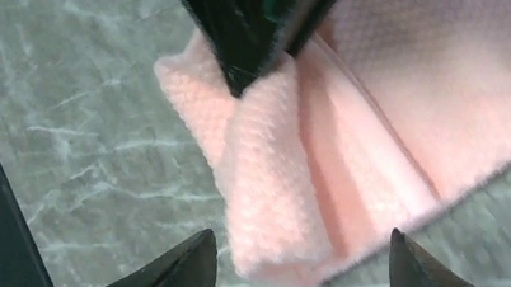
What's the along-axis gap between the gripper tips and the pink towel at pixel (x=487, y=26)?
10.8 centimetres
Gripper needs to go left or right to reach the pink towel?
right
